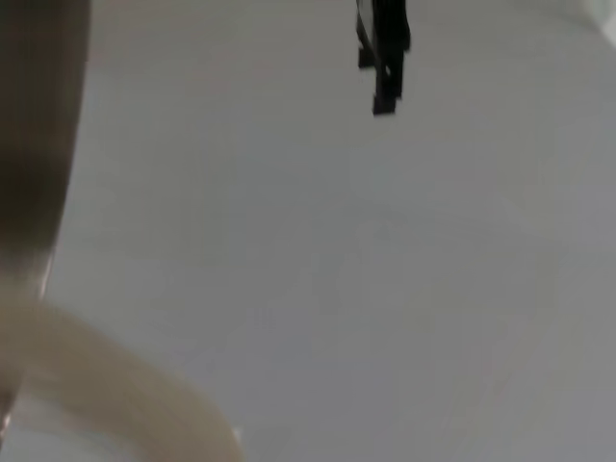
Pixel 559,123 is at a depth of 41.6 cm.
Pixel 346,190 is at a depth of 36.0 cm.
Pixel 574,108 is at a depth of 42.3 cm.
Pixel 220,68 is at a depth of 35.9 cm.
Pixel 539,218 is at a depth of 39.1 cm.
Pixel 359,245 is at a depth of 35.3 cm.
